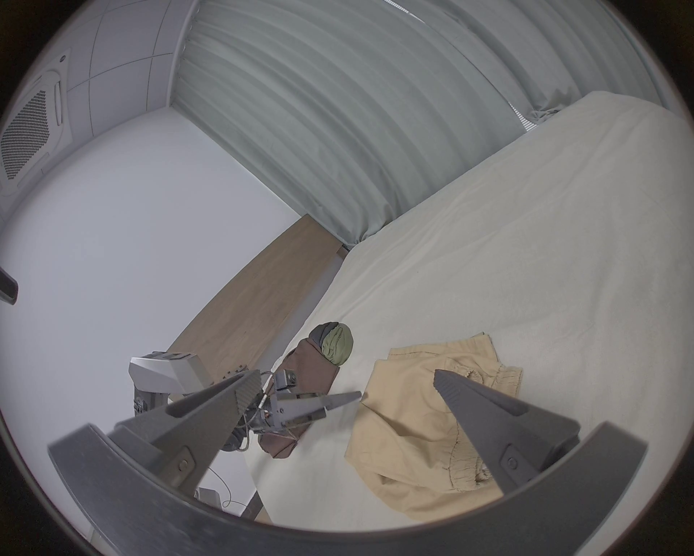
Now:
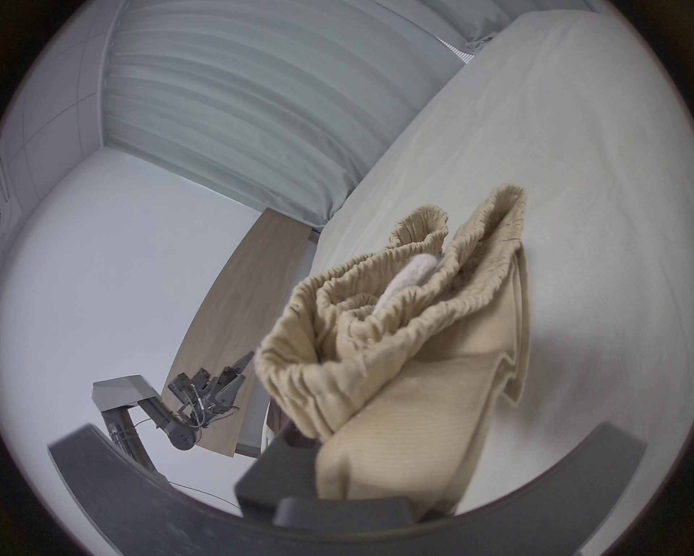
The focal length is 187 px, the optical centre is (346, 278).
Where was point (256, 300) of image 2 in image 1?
[274, 297]
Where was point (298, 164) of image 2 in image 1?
[346, 184]
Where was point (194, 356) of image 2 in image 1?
[205, 330]
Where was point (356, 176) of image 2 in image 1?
[397, 210]
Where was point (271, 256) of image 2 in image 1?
[298, 260]
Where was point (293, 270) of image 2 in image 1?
[315, 279]
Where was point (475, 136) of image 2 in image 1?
[507, 226]
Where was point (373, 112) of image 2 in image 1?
[427, 156]
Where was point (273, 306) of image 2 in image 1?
[288, 308]
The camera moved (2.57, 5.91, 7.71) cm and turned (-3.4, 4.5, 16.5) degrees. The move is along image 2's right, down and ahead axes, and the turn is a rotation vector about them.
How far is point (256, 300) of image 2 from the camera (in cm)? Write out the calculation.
Same point in image 1: (274, 297)
Lens distortion: small
With the camera's turn undone = (274, 297) rotated by (3.4, -4.5, -16.5) degrees = (265, 309)
Disparity in x = 265 - 256 = 9 px, too small to triangulate
Depth: about 97.2 cm
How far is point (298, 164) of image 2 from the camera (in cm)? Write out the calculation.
Same point in image 1: (346, 184)
Lens distortion: too large to triangulate
Depth: about 106.8 cm
